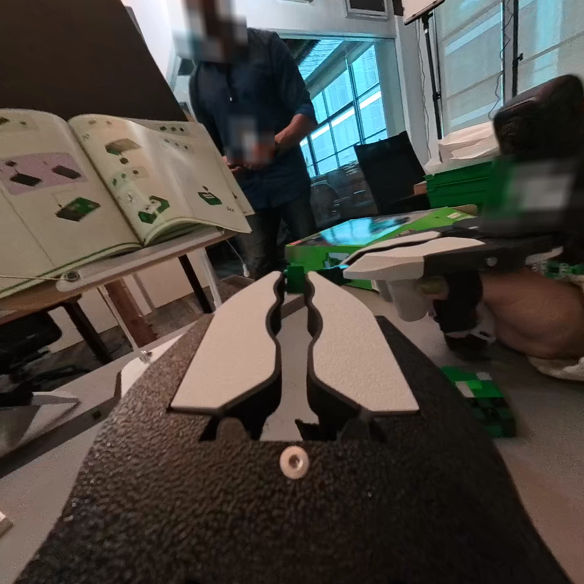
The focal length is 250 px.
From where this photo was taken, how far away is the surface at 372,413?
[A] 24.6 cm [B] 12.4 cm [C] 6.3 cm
C
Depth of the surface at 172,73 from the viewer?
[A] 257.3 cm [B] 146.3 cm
A
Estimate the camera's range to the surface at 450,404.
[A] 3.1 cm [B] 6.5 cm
B
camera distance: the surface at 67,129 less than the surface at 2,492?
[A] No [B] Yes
A
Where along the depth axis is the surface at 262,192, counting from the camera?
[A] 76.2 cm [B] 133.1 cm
B
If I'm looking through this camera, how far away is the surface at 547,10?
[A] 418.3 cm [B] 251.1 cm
B
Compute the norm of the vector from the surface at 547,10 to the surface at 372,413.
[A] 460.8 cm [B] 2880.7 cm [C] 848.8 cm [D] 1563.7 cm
A
